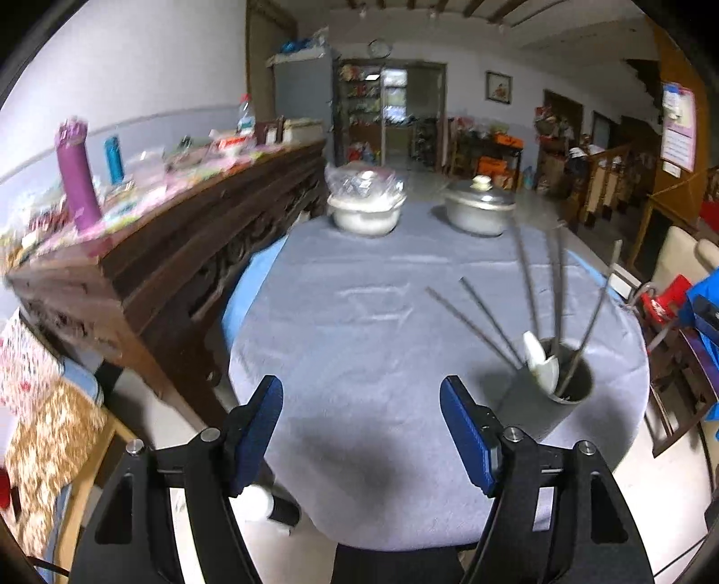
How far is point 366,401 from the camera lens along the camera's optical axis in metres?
0.302

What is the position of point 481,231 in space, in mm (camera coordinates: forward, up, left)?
(640, 198, -316)

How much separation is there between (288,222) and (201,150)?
37.9cm

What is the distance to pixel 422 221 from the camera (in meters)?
0.725

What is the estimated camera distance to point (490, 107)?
131.02 inches

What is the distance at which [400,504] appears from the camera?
0.209 metres

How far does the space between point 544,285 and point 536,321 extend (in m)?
0.143

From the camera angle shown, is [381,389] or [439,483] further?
[381,389]

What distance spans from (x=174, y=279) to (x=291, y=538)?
2.414 ft

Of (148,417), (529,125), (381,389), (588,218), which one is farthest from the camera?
(529,125)

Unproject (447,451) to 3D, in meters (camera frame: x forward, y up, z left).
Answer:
(0.249, -0.149, -0.092)

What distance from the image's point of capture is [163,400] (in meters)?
0.371

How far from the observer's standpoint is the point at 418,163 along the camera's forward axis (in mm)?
4441

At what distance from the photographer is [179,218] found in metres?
0.300

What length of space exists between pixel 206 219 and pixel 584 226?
11.391ft

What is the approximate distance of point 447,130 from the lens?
374.8cm

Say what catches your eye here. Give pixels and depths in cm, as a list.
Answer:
- grey tablecloth (360,324): 40.3 cm
- dark wooden sideboard (189,234): 33.3 cm
- dark grey utensil cup (571,391): 20.8 cm
- lidded metal pot (480,207): 58.9 cm

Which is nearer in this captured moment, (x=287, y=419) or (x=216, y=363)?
(x=287, y=419)
